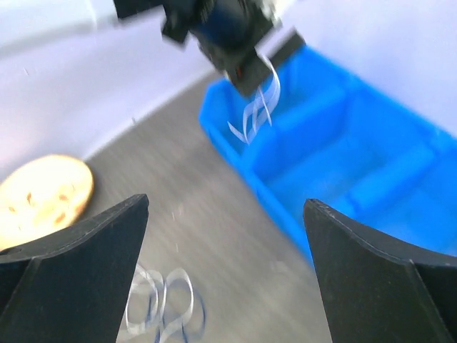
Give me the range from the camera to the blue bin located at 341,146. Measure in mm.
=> 502
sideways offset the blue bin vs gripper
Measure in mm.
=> right by 203
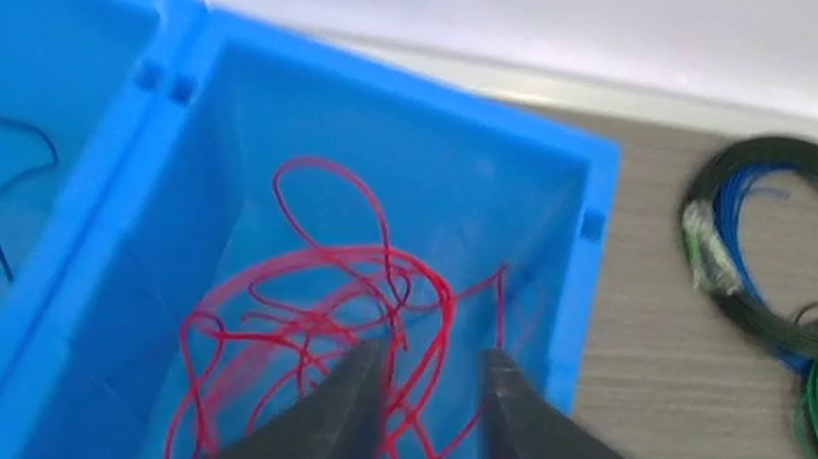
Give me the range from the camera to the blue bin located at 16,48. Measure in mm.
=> 258
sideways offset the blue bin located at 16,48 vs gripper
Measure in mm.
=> left by 158
